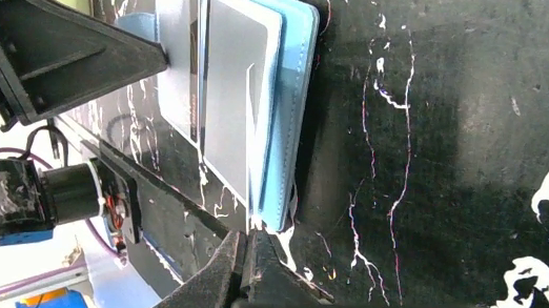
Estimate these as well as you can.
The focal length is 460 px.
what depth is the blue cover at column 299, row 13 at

That's 16.9 cm.

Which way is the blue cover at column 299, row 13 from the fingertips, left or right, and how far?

Estimate: 1.9 cm to the right.

